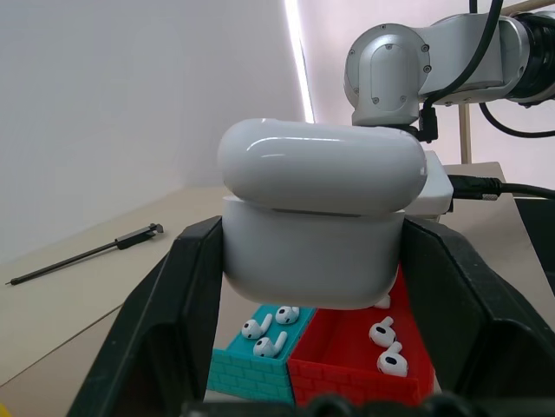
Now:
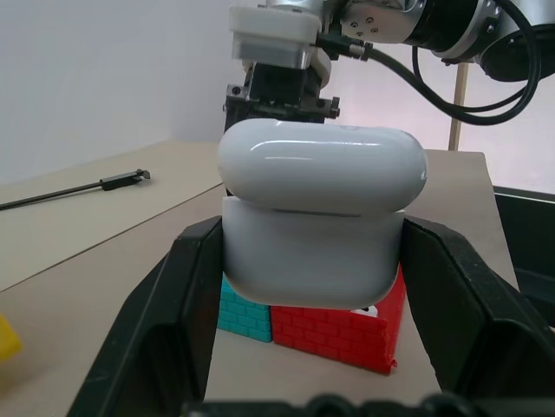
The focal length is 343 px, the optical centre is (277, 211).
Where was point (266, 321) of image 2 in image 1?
[287, 386]
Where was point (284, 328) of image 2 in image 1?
[307, 394]
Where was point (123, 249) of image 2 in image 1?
hidden
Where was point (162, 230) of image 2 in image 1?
hidden
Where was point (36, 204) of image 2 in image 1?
[54, 272]
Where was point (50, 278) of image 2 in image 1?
[66, 353]
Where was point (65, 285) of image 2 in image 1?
[80, 360]
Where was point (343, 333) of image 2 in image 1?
[371, 396]
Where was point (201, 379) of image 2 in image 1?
on the gripper
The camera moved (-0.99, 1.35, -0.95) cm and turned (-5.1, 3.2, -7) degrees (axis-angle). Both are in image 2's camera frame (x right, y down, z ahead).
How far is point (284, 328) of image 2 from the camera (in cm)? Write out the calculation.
In image 1: (307, 394)
Lens distortion: small
Corrected for the turn = (307, 394) rotated by (5.1, -3.2, 7) degrees = (267, 357)
Shift in y = 357 - 328 = 29 px
Pixels from centre = 357 - 211 = 146 px
Depth = (focal length * move down - pixels from centre * move ahead) / shift = (343 * 1.35 - 146 * (-0.95)) / 29 = (463.05 - (-138.7)) / 29 = 601.75 / 29 = 20.8 cm
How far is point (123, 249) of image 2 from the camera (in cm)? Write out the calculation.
In image 1: hidden, so can't triangulate
Depth ≈ 34.1 cm
